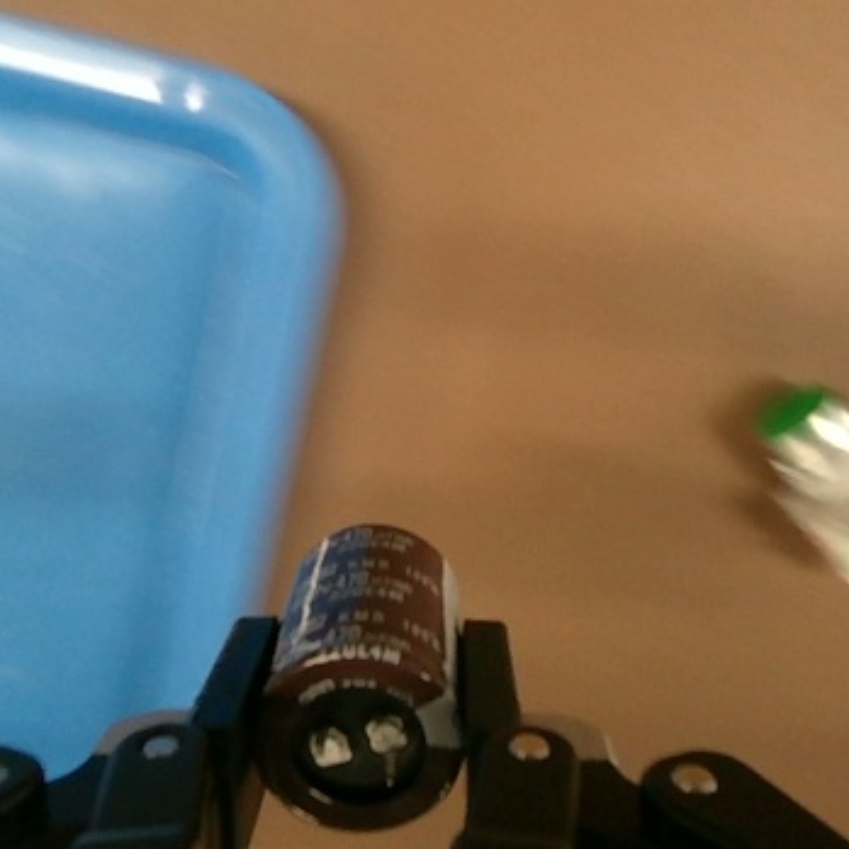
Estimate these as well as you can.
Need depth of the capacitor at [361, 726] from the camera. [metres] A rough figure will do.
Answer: 0.13 metres
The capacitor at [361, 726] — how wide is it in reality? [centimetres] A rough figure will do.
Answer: 3 centimetres
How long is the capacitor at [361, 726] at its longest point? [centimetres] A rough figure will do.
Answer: 5 centimetres
